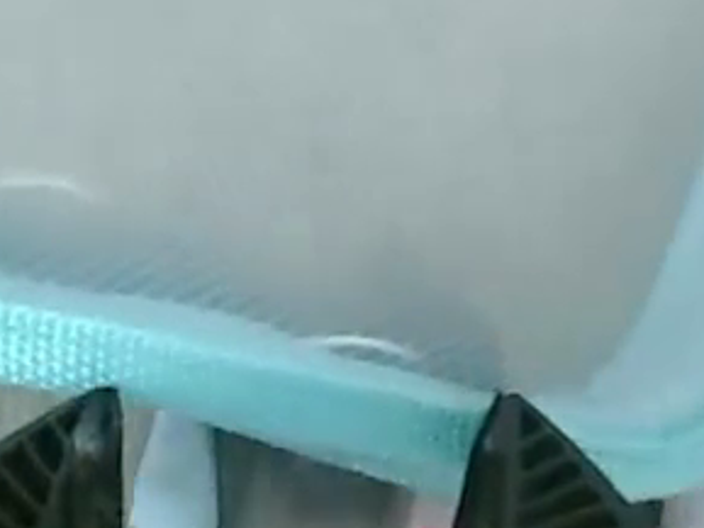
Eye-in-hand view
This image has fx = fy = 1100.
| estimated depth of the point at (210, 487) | 142 mm |
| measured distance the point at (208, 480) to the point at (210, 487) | 1 mm |
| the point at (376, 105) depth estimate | 137 mm |
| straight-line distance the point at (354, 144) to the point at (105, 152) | 31 mm |
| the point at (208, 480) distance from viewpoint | 141 mm |
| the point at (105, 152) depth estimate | 132 mm |
